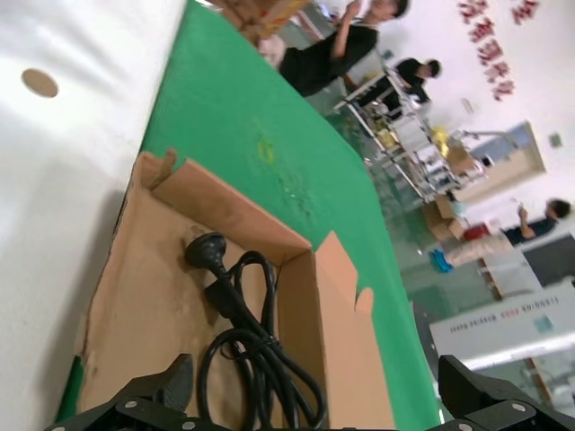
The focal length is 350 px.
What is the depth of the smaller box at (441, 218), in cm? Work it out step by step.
True size ≈ 59.9 cm
Edge pixels: (432, 202), (451, 237)
Size in pixels = √((451 − 432)² + (237 − 202)²) = 40 px
Depth = focal length × true size ÷ size in pixels = 350 × 59.9 ÷ 40 = 524.1 cm
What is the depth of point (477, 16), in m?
4.738
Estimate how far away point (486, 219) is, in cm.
635.9
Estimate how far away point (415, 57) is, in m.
5.026
